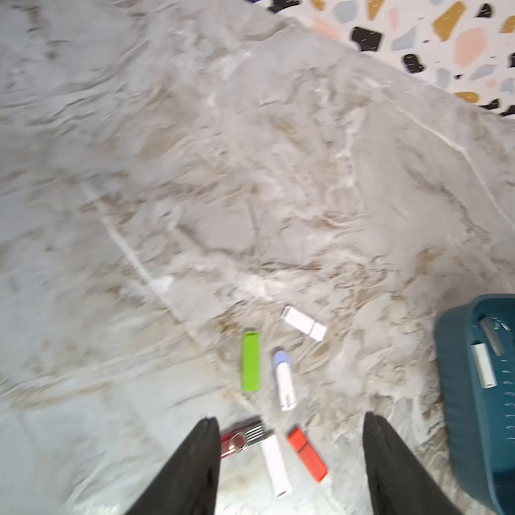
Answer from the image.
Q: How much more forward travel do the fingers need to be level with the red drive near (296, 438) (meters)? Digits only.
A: 0.137
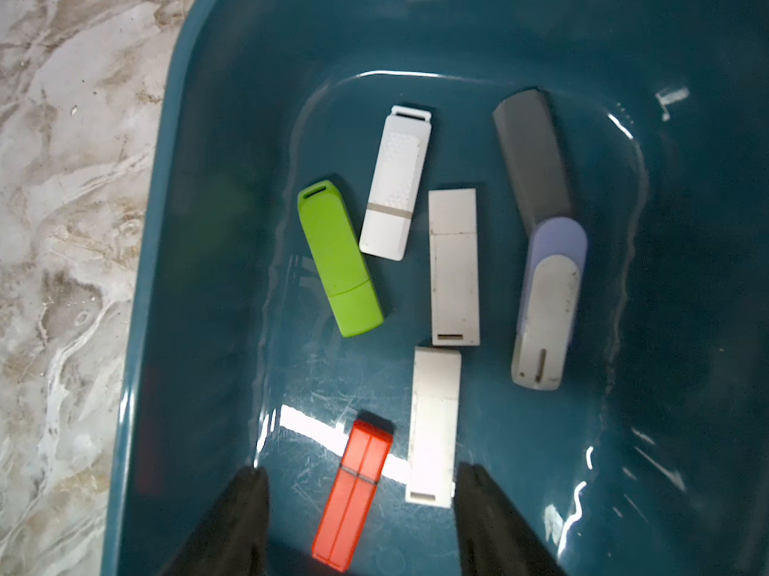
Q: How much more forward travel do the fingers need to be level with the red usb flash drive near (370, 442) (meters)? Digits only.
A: 0.051
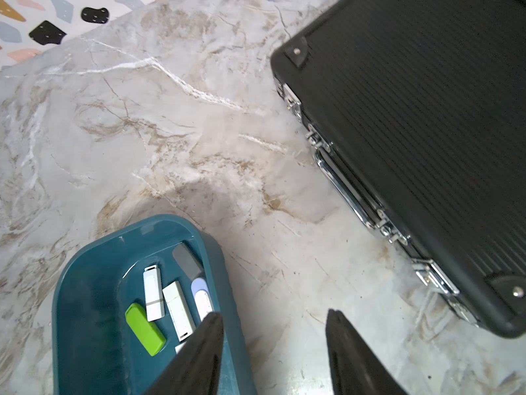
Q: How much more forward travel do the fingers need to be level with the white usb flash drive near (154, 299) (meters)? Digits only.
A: 0.111
